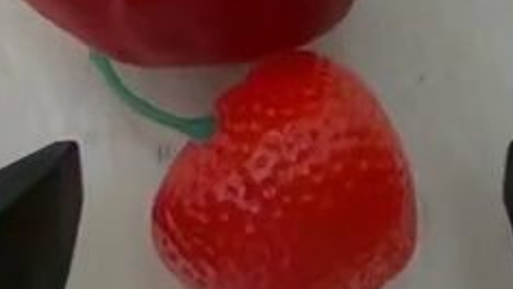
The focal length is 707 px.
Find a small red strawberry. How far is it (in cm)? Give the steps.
Pixel: (287, 190)
Opposite edges: (157, 195), (412, 186)
Size in pixels = √((412 - 157)² + (195 - 186)²) = 255 px
Actual size ≈ 3.6 cm
Depth = focal length × actual size / size in pixels = 707 × 3.6 / 255 = 10.0 cm
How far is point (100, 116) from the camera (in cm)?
12.9
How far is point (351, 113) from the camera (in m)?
0.098
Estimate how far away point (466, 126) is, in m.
0.128
